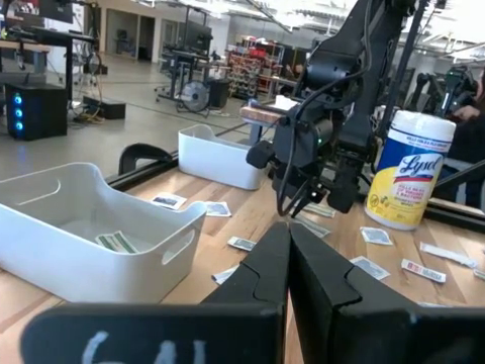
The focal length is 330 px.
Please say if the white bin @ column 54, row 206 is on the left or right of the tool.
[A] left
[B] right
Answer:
[A]
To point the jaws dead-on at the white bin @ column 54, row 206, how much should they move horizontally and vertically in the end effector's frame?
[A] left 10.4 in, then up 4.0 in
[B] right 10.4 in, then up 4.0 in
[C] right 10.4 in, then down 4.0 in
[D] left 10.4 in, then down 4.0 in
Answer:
[D]
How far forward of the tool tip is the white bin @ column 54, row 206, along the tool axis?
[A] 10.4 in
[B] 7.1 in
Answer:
[A]
